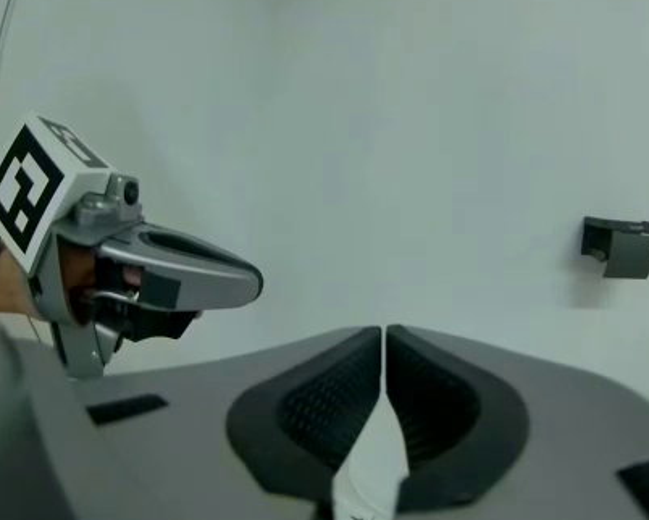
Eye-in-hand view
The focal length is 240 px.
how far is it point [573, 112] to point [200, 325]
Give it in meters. 1.24 meters
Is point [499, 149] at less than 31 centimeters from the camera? no
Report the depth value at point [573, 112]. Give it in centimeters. 32 centimeters
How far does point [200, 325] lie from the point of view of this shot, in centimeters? 80 centimeters
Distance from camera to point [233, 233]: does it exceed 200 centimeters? no
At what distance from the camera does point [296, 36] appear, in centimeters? 65 centimeters
